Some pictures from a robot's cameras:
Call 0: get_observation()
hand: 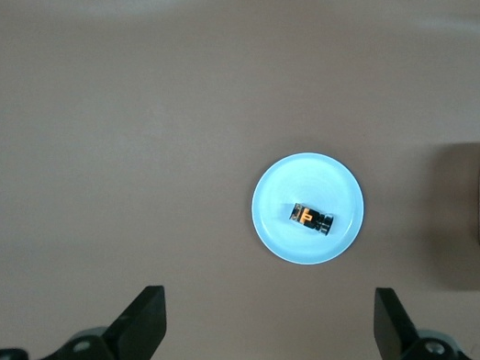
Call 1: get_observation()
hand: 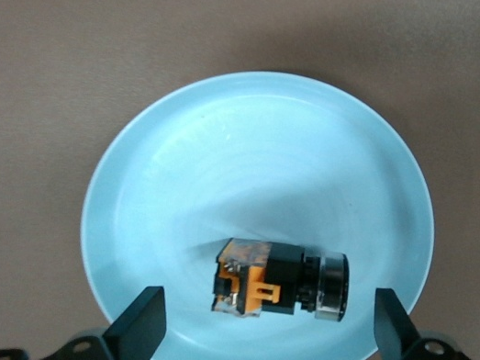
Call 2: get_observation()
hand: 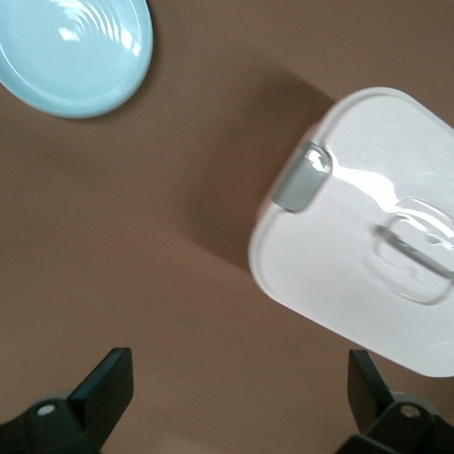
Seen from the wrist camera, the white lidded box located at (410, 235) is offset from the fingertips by 16.1 centimetres to the right.
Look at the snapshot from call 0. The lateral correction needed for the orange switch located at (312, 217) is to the right.
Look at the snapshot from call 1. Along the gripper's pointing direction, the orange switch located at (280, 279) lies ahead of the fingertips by 0.7 centimetres.
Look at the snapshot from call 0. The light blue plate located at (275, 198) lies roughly 44.1 centimetres from the fingertips.
